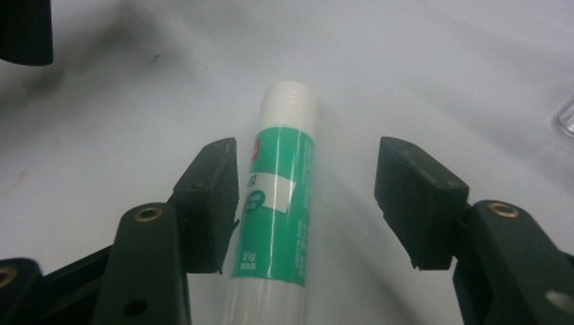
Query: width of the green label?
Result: Probably around 2.2 cm.
